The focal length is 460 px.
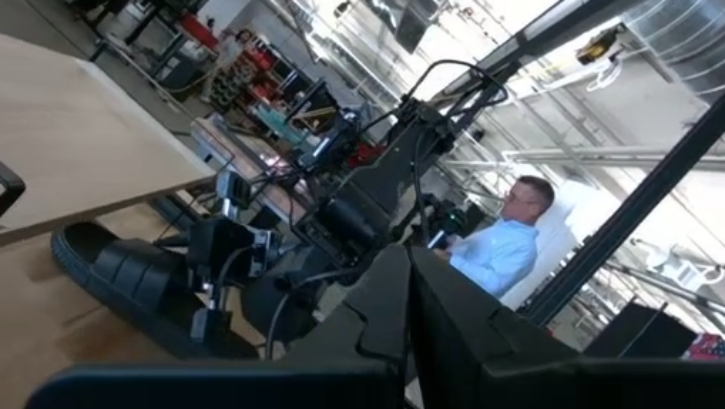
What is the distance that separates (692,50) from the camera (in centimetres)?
234.3

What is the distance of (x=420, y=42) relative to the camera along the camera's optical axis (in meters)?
4.92

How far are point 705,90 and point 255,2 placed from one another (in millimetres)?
4180

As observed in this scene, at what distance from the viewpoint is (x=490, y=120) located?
511.4 centimetres

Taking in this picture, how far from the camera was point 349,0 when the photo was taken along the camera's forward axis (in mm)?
4957

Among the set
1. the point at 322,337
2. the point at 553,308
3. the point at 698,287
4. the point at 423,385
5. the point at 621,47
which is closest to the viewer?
the point at 322,337

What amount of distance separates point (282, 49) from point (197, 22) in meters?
0.91

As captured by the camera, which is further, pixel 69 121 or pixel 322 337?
pixel 69 121

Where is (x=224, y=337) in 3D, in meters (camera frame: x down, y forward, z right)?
(0.143, 0.507, -0.150)

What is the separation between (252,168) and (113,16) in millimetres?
3826

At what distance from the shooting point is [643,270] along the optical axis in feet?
14.35

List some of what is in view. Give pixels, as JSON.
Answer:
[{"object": "person", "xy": [506, 235]}]

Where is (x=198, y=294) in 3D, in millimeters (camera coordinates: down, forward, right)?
(102, 534, -187)

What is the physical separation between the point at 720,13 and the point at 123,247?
2.84m

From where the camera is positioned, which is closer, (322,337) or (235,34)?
(322,337)

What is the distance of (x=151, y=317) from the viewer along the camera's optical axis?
47.2 centimetres

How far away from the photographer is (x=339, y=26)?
4.98 m

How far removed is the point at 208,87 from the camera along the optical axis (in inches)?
193.52
